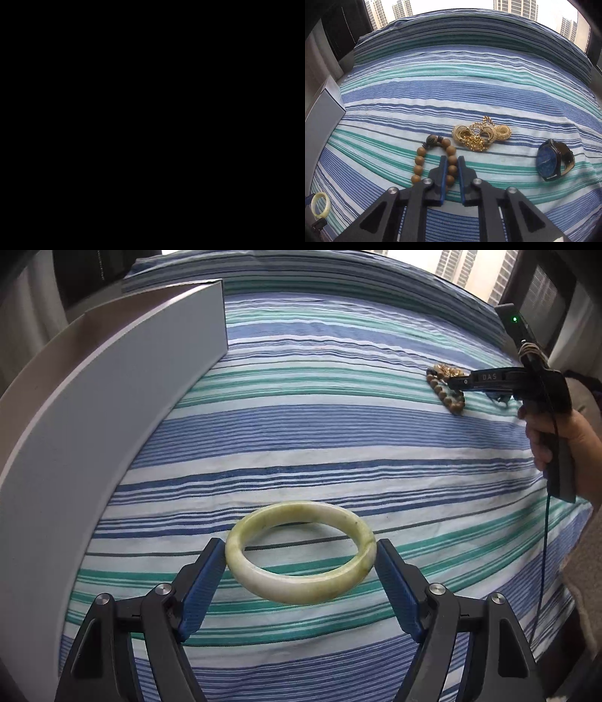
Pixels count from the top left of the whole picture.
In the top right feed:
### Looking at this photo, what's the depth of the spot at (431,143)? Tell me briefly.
Estimated at 5.4 inches.

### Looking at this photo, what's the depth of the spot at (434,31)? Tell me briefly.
Estimated at 11.2 inches.

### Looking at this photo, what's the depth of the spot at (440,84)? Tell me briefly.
Estimated at 7.9 inches.

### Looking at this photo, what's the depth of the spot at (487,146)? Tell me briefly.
Estimated at 5.2 inches.

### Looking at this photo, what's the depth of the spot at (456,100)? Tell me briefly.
Estimated at 6.9 inches.

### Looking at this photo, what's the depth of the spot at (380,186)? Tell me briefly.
Estimated at 4.7 inches.

